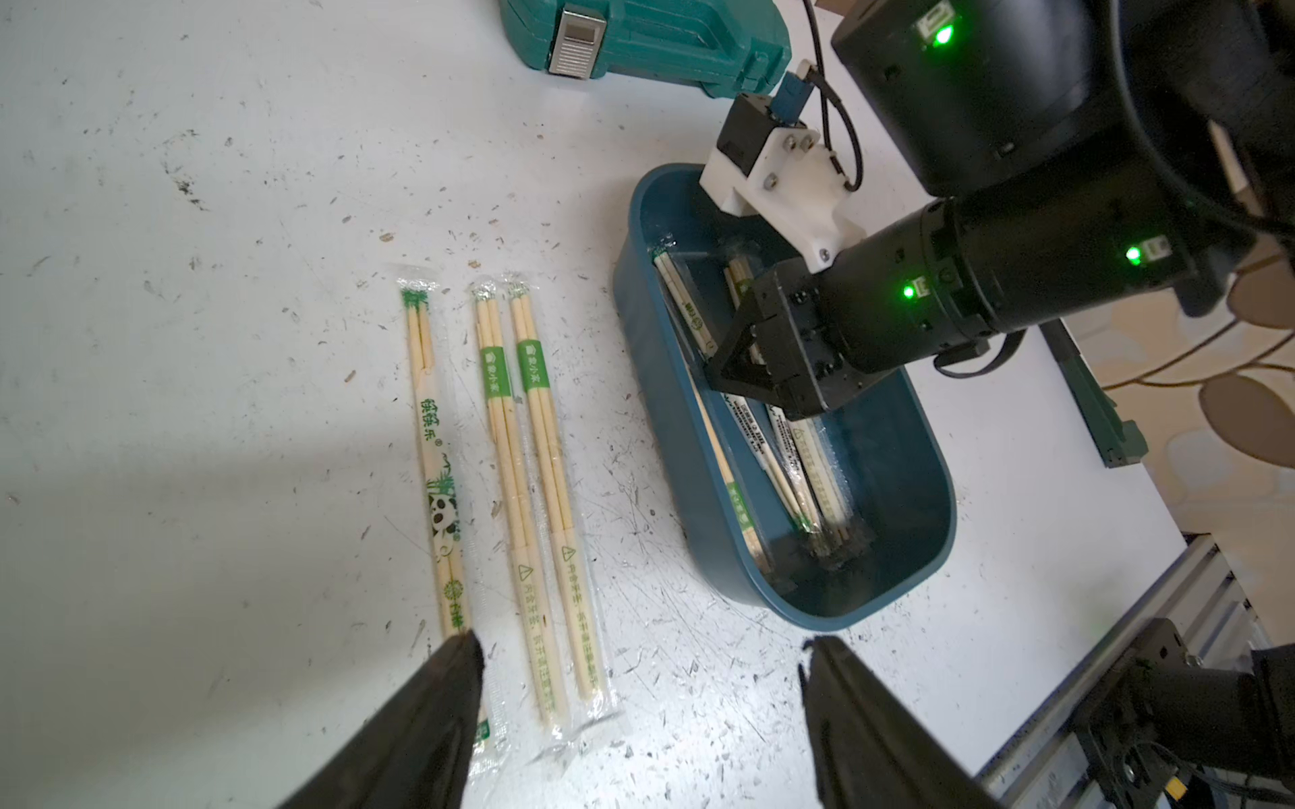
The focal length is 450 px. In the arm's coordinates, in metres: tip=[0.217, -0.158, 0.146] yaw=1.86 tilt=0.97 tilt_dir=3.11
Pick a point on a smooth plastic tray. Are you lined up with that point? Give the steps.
Smooth plastic tray: pixel (879, 431)
Going straight down, the gripper lands at: (524, 640)
Error right in the image ≈ 0.210 m
Error up in the image ≈ 0.114 m
Image right, in the arm's axes = (cos(yaw), sin(yaw)) = (cos(1.86), sin(1.86)) = (-0.285, 0.958)
Image up, in the arm's axes = (-sin(yaw), cos(yaw)) = (-0.958, -0.285)
Move = error right * image right + error up * image up = 0.210 * (-0.285, 0.958) + 0.114 * (-0.958, -0.285) = (-0.169, 0.169) m
New position = tip + move = (0.217, -0.158) + (-0.169, 0.169) = (0.048, 0.011) m
Length of the move = sqrt((-0.169)^2 + 0.169^2) = 0.239 m
Lined up (within 0.02 m)? 0.239 >= 0.02, so no
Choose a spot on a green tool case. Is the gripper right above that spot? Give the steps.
Green tool case: pixel (712, 43)
Going straight down, the gripper lands at: (524, 640)
Error right in the image ≈ 0.102 m
Error up in the image ≈ 0.423 m
Image right, in the arm's axes = (cos(yaw), sin(yaw)) = (cos(1.86), sin(1.86)) = (-0.285, 0.958)
Image up, in the arm's axes = (-sin(yaw), cos(yaw)) = (-0.958, -0.285)
Move = error right * image right + error up * image up = 0.102 * (-0.285, 0.958) + 0.423 * (-0.958, -0.285) = (-0.434, -0.023) m
New position = tip + move = (0.217, -0.158) + (-0.434, -0.023) = (-0.217, -0.181) m
Length of the move = sqrt((-0.434)^2 + (-0.023)^2) = 0.435 m
Lined up (within 0.02 m)? 0.435 >= 0.02, so no
